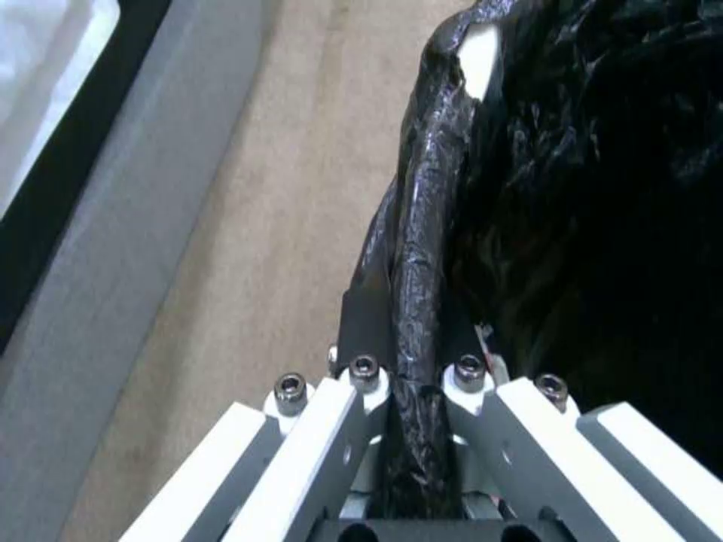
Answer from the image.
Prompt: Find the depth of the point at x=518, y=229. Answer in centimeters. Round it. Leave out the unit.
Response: 18

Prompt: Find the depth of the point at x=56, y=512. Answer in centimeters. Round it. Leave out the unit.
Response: 41

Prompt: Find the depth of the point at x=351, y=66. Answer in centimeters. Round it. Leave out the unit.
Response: 71

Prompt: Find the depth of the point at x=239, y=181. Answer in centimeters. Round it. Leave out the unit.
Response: 62

